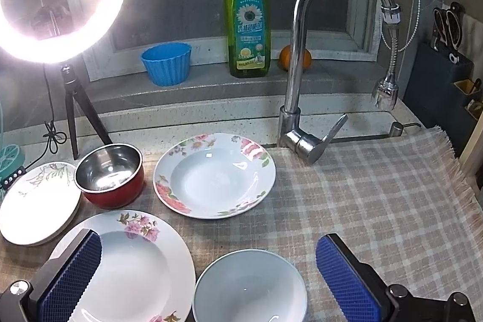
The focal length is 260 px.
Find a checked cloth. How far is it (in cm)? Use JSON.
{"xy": [375, 196], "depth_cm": 34.9}
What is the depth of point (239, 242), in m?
0.327
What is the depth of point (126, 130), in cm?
58.8
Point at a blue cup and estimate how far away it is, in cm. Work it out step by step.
Pixel: (166, 63)
Edges: (143, 64), (190, 64)
Size in pixels = 190 - 143 = 47 px
Physical size ≈ 9.9 cm
Distance from the camera = focal length × physical size / size in pixels = 260 × 9.9 / 47 = 54.8 cm
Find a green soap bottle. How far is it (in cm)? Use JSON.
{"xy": [247, 18], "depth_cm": 44.9}
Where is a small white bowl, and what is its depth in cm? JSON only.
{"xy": [250, 300], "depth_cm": 24.8}
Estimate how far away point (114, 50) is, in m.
0.593
